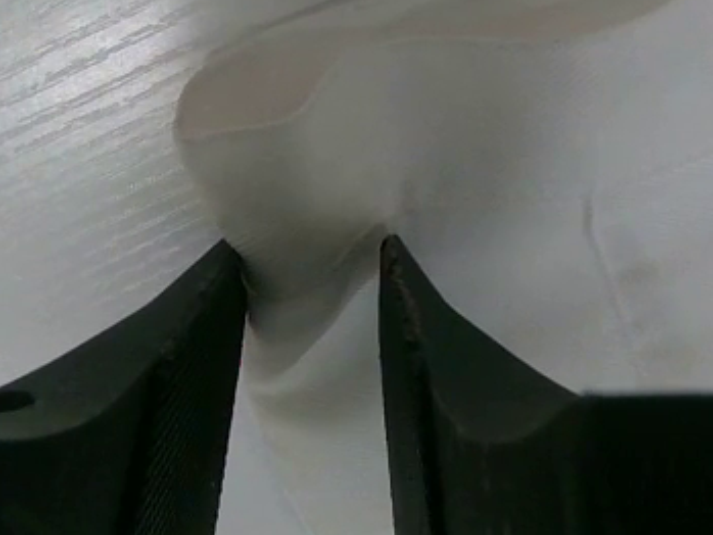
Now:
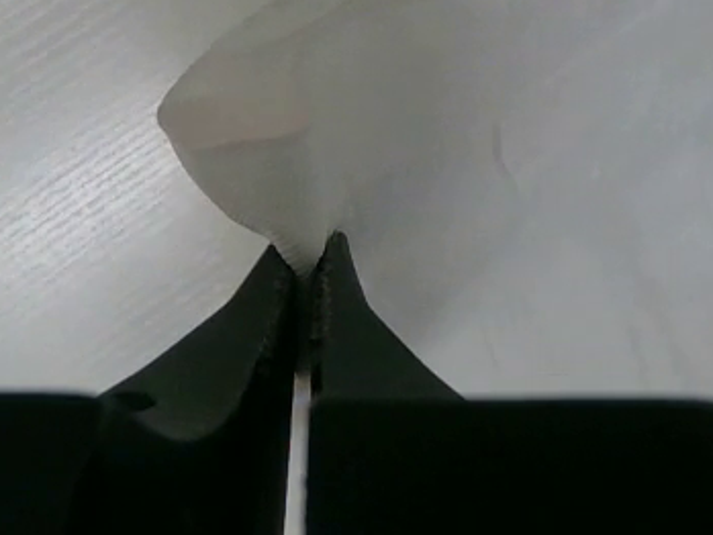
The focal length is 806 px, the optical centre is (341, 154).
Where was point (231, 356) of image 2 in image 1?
on the gripper
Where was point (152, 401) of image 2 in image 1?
on the gripper
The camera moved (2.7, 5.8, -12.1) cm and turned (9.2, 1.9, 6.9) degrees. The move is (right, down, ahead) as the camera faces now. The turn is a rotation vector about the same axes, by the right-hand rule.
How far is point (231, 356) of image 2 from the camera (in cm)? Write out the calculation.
Match in image 1: it moves with the camera, so can't triangulate
Estimated depth ≈ 8.8 cm
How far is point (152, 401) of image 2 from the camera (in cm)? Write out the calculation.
Match in image 1: it moves with the camera, so can't triangulate
Estimated depth ≈ 7.3 cm
